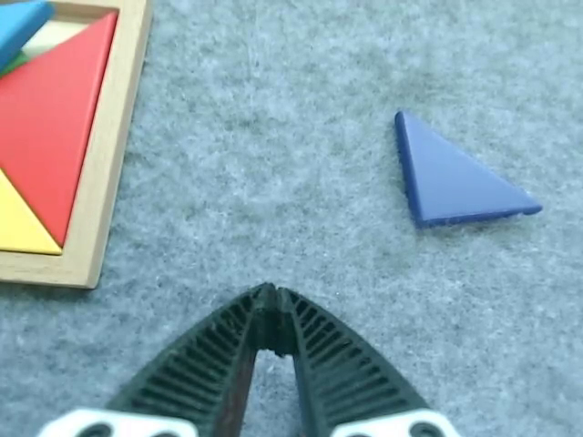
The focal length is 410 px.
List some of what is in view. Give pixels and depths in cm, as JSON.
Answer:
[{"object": "dark-blue triangle", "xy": [446, 177], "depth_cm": 15.5}]

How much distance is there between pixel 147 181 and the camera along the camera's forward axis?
0.15 metres

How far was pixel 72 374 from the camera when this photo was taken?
13.5 centimetres

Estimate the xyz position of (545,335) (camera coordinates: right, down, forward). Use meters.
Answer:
(0.088, 0.042, 0.150)

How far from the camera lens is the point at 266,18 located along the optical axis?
0.585ft

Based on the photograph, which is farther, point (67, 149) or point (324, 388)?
point (67, 149)

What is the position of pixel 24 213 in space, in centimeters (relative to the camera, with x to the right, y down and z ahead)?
(-9.4, -0.2, 13.9)

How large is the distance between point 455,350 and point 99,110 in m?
0.16

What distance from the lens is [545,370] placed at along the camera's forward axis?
0.15 metres

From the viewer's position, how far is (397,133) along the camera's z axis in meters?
0.17

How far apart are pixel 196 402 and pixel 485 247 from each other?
120mm

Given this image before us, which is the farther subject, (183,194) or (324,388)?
(183,194)

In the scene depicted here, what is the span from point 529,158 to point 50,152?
0.601ft

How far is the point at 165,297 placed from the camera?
0.14m

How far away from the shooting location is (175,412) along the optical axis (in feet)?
0.26

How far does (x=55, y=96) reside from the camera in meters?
0.15

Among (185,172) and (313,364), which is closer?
(313,364)

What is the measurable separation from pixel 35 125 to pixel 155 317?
82 mm
